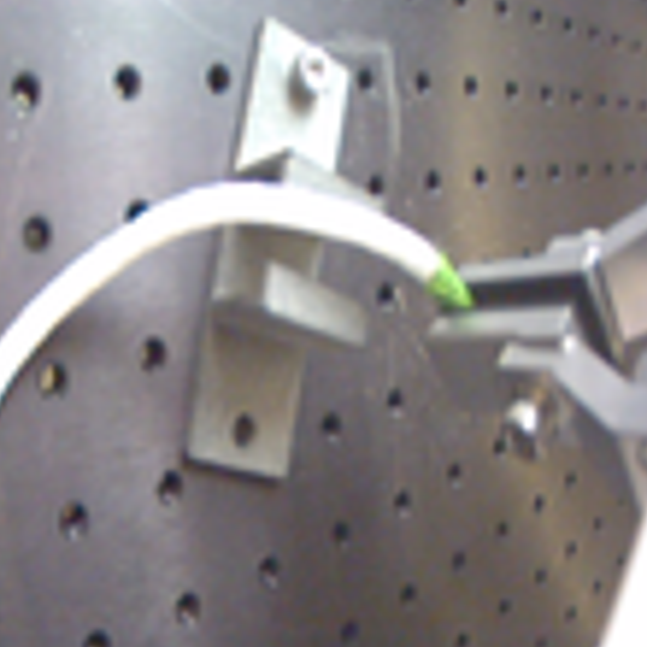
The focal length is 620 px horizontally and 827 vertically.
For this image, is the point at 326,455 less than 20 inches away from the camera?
yes
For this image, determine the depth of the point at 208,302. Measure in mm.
I'd estimate 151 millimetres.
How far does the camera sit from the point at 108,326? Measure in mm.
Approximately 138 millimetres.
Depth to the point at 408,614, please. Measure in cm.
Somewhere near 19.7 centimetres.
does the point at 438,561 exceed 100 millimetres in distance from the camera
yes
